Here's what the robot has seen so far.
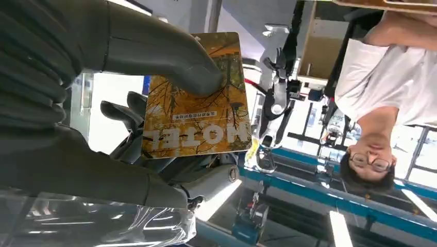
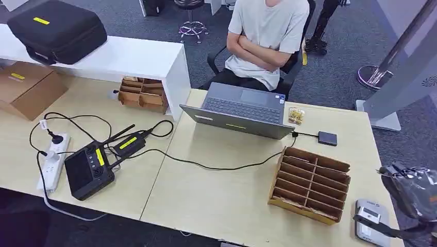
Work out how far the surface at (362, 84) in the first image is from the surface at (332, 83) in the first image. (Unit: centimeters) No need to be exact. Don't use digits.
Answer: Thirteen centimetres
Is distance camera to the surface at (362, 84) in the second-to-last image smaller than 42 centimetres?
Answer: No
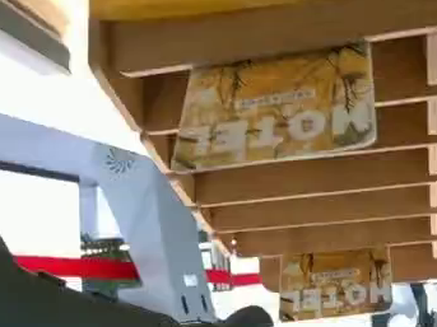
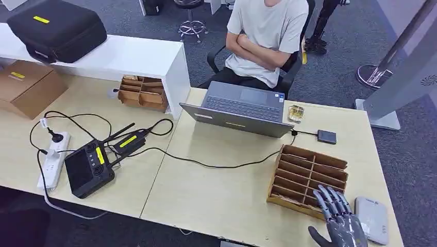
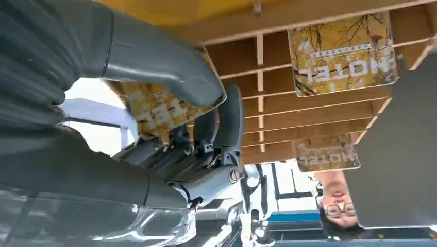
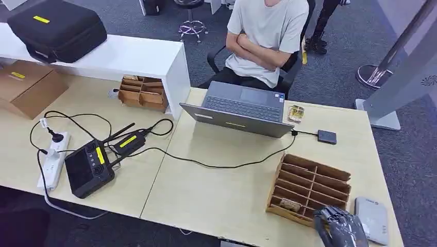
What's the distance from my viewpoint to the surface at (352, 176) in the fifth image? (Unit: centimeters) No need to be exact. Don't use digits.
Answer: Twenty-eight centimetres
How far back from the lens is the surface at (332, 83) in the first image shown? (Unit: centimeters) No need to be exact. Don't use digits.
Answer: One hundred five centimetres
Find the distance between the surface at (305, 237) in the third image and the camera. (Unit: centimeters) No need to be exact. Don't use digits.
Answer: Twenty-six centimetres
